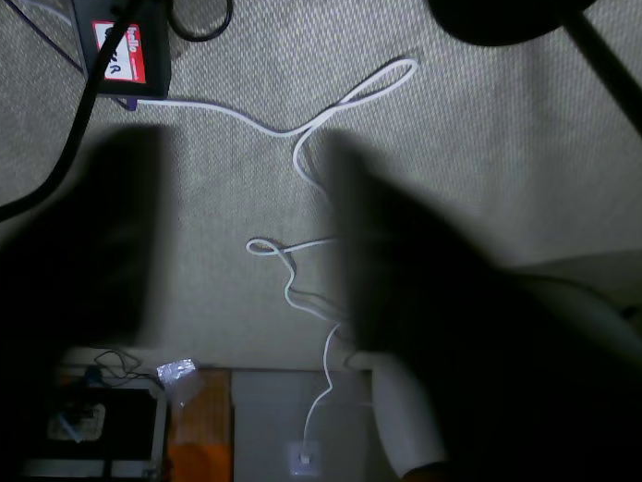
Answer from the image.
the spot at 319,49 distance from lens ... 65 cm.
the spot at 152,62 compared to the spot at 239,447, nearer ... The spot at 152,62.
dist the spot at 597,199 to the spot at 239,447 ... 110 cm.
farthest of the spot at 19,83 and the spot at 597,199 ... The spot at 597,199.
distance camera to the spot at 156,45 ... 55 cm.
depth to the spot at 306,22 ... 62 cm.
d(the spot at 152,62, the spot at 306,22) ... 20 cm.
